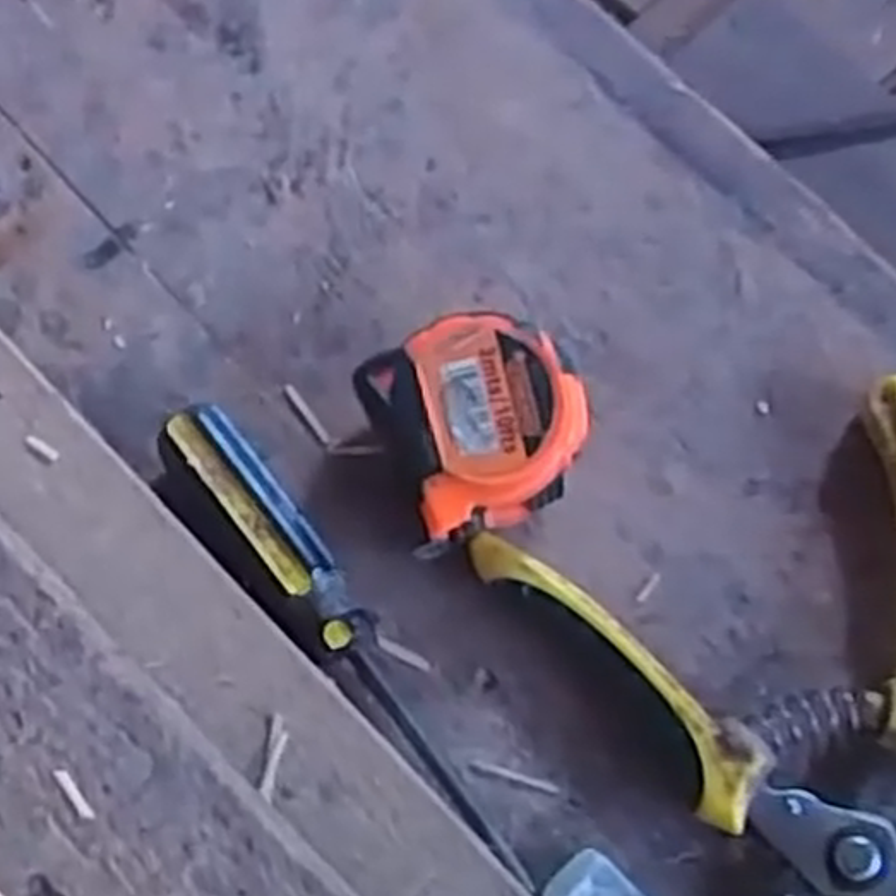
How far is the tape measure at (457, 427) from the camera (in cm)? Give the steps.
Endpoints: (432, 320), (528, 516)
Real span ~ 6.5 cm
Apparent span = sqrt((528 - 432)**2 + (516 - 320)**2) = 218 px
Focal length ~ 1290 px
Depth = focal length * real span / apparent span = 1290 * 6.5 / 218 = 38.5 cm
